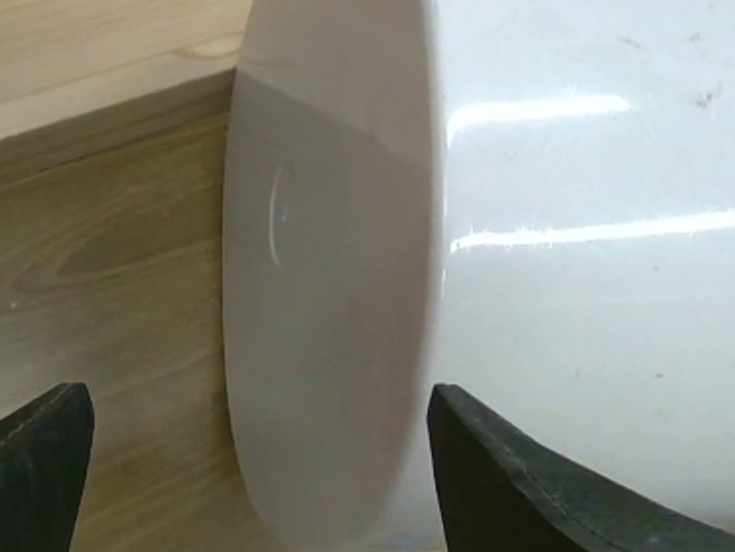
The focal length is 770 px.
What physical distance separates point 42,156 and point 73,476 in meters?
0.26

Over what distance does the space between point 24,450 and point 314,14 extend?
0.17m

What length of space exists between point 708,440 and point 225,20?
1.061 ft

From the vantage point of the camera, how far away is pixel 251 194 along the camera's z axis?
1.048 feet

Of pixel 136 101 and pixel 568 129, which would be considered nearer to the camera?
pixel 568 129

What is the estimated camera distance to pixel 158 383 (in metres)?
0.37

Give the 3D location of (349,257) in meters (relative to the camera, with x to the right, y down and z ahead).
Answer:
(-0.005, -0.005, 0.209)

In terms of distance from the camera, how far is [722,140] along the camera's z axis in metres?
0.19

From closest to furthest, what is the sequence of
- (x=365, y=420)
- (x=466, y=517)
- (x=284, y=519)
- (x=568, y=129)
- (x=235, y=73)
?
(x=466, y=517) < (x=568, y=129) < (x=365, y=420) < (x=284, y=519) < (x=235, y=73)

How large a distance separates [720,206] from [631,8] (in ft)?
0.16

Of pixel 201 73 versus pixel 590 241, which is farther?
pixel 201 73

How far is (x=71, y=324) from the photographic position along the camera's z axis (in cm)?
35.7

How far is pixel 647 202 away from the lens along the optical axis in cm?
18.1

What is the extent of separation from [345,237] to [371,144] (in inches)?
1.16

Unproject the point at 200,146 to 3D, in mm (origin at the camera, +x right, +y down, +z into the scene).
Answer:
(-88, -68, 402)

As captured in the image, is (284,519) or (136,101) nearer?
(284,519)

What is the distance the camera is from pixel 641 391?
0.19 m

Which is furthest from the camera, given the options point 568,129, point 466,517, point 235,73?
point 235,73

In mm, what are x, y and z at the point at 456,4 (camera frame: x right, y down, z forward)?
(18, -57, 168)

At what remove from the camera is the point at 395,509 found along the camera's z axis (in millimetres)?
186

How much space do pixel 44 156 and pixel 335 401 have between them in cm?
21.8

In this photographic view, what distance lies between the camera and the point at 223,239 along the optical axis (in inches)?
14.85

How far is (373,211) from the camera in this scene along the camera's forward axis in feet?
0.64
